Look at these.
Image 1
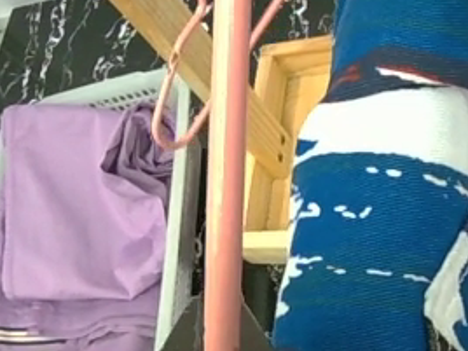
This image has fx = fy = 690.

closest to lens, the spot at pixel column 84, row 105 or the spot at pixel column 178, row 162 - The spot at pixel column 178, row 162
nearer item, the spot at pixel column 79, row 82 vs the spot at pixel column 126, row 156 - The spot at pixel column 126, row 156
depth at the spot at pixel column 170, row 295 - 617 mm
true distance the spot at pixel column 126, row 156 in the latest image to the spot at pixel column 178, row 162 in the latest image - 59 mm
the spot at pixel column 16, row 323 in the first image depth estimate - 722 mm
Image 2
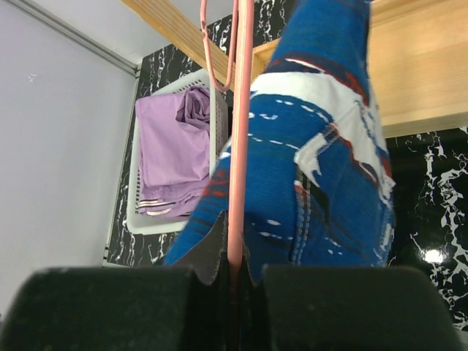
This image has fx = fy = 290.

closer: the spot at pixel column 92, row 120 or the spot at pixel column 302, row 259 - The spot at pixel column 302, row 259
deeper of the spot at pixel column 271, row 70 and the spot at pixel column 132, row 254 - The spot at pixel column 132, row 254
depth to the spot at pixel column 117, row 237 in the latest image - 851 mm
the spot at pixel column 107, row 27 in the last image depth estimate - 873 mm
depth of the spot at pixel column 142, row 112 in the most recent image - 707 mm
